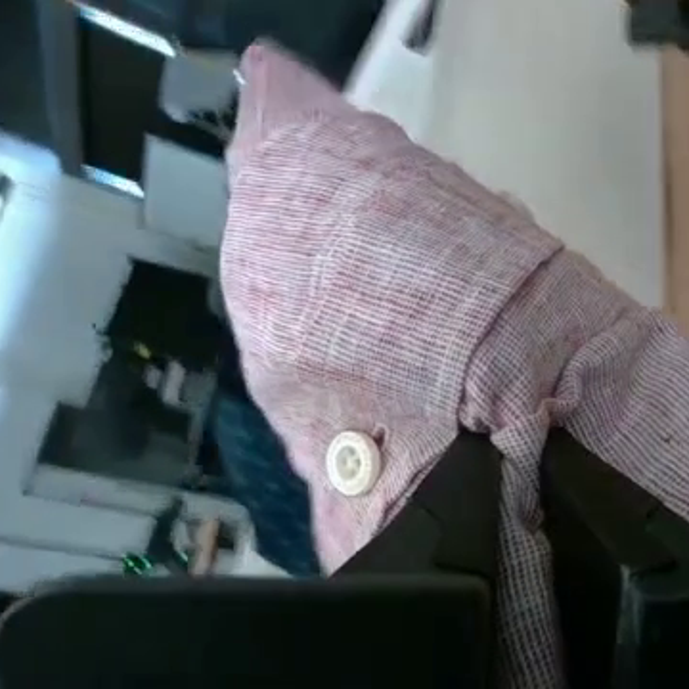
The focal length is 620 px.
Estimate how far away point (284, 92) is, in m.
0.13
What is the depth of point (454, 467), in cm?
8.5
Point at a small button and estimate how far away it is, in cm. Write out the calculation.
Position in the image: (351, 460)
Opposite edges: (354, 431), (354, 496)
Apparent size = 496 - 431 = 65 px
Real size ≈ 1.1 cm
Distance = focal length × real size / apparent size = 620 × 1.1 / 65 = 10.5 cm
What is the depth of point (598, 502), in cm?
7.3
